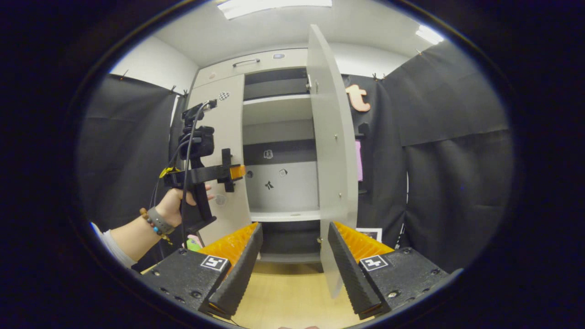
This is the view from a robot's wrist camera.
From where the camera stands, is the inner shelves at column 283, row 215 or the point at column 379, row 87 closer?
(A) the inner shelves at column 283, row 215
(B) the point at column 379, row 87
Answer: A
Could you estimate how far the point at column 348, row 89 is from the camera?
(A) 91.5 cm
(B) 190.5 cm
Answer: A
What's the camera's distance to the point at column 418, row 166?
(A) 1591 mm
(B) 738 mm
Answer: B
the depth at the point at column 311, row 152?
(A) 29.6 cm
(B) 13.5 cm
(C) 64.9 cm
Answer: C
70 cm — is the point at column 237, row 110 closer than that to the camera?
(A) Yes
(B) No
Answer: A
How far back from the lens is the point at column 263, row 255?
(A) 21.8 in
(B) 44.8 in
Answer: A
